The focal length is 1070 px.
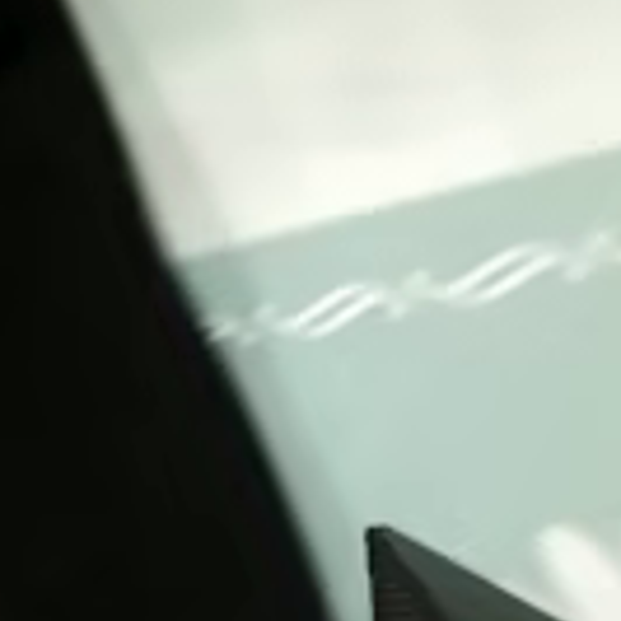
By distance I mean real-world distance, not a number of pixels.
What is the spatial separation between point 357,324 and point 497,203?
0.133 feet

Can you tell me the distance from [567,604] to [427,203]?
0.098 meters

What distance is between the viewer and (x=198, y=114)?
0.226m

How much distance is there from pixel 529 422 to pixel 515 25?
8.2cm

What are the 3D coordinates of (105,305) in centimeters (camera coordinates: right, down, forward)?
(-4.9, -0.1, 25.3)

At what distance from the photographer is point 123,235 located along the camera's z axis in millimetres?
244

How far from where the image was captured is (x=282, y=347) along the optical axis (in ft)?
0.799

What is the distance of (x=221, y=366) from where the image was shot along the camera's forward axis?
0.821 ft

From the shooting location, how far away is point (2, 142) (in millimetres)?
243

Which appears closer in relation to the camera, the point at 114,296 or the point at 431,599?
the point at 431,599

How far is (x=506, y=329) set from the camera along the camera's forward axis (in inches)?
8.88

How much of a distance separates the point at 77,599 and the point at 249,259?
11.9cm

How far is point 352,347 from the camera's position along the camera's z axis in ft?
0.782

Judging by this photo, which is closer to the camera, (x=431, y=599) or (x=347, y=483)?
(x=431, y=599)

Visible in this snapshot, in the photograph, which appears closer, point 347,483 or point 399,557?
point 399,557

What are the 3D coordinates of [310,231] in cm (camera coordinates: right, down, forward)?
(0.0, -1.7, 23.0)

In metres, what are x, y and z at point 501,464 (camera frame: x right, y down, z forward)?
(0.041, 0.033, 0.239)

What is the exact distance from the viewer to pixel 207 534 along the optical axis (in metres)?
0.271

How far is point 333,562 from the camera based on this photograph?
0.264 meters

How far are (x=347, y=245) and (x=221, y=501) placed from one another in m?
0.078

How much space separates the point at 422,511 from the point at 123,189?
0.329 feet
